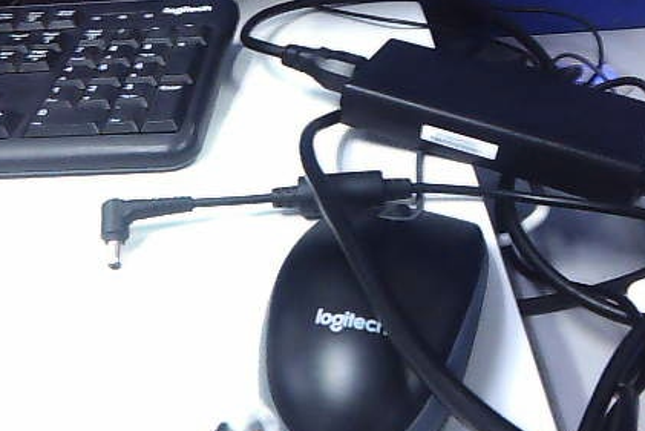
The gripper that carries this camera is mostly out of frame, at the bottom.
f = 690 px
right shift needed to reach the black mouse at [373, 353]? Yes
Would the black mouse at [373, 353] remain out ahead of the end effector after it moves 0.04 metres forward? Yes
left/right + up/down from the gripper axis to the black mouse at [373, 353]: Right 0.026 metres and down 0.058 metres
